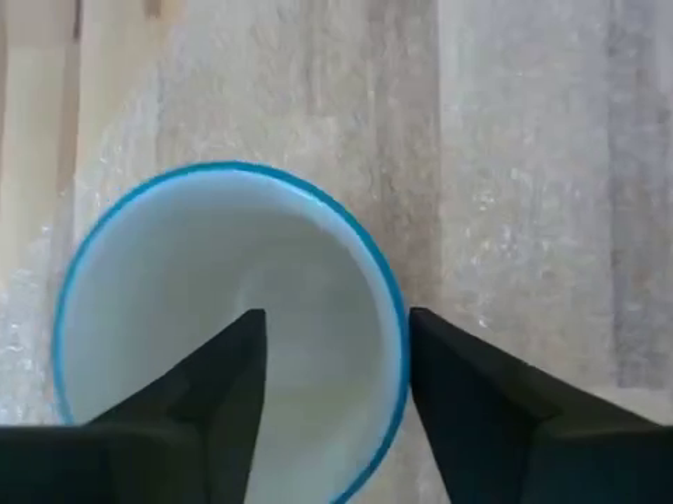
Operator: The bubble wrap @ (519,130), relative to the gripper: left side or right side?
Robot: right
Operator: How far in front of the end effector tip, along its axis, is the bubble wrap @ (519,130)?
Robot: 4.2 inches
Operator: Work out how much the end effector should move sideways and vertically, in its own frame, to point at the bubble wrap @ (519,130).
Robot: right: 3.3 inches, up: 1.4 inches
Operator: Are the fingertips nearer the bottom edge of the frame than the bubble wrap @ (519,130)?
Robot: yes
